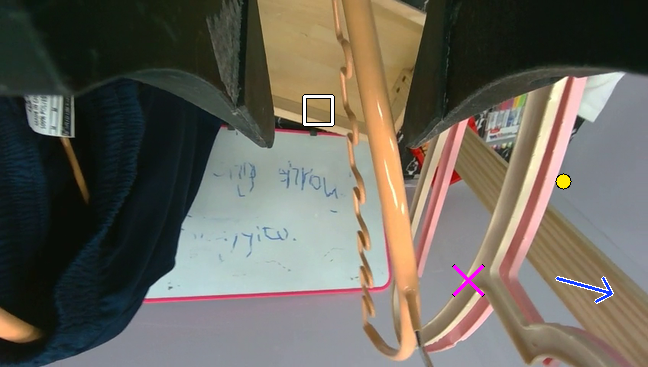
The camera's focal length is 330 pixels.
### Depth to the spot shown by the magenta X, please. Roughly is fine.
9in

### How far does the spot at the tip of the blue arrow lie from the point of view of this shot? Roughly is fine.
9in

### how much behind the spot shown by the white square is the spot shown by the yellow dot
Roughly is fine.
8in

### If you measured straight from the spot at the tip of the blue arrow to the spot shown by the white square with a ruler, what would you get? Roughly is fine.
19in

